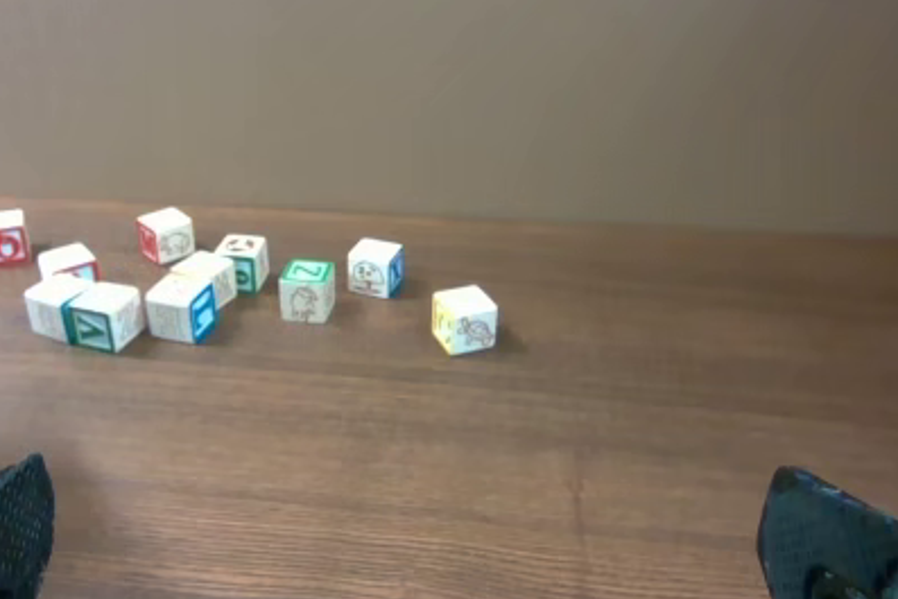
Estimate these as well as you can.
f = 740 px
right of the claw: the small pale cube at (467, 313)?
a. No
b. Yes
b
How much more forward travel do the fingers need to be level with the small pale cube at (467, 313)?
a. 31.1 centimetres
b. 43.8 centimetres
a
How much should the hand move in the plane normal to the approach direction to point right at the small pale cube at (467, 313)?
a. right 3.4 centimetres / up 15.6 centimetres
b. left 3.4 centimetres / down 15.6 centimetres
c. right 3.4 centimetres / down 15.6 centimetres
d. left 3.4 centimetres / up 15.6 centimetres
c
